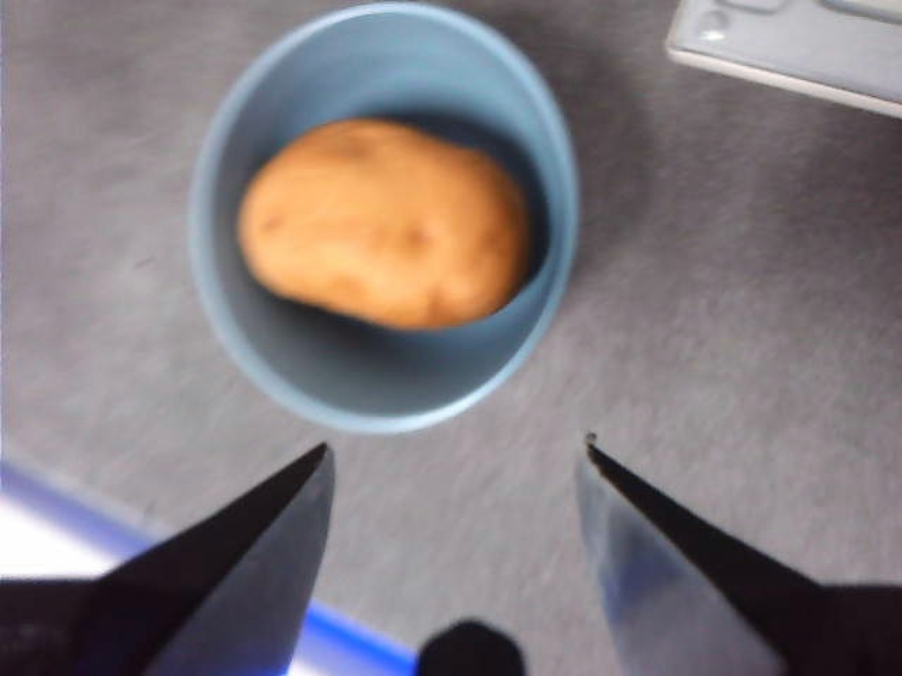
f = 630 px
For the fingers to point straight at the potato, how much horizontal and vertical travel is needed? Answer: 0.022 metres to the left, 0.038 metres up
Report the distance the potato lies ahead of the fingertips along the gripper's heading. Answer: About 0.060 metres
